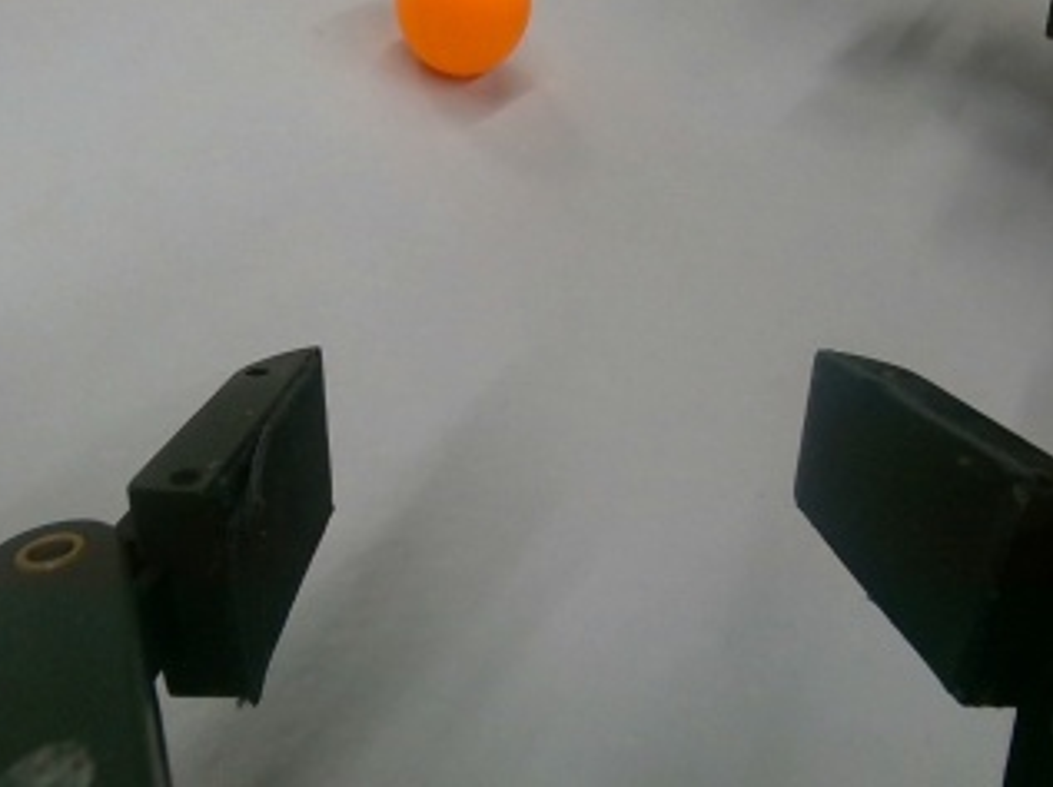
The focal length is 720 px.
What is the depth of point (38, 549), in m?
0.066
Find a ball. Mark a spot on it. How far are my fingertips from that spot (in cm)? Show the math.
Where the fingertips would meet: at (556, 401), depth ≈ 11.2 cm
Ball: at (460, 28), depth ≈ 20.2 cm
Forward = object depth - fingertip depth = 20.2 - 11.2 = 9.0 cm
Right of the fingertips ≈ -1.9 cm
Down from the fingertips ≈ -10.4 cm
Total distance = sqrt(forward^2 + right^2 + down^2) = sqrt(9.0^2 + (-1.9)^2 + (-10.4)^2) = 13.9 cm
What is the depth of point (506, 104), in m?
0.224
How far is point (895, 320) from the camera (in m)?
0.214
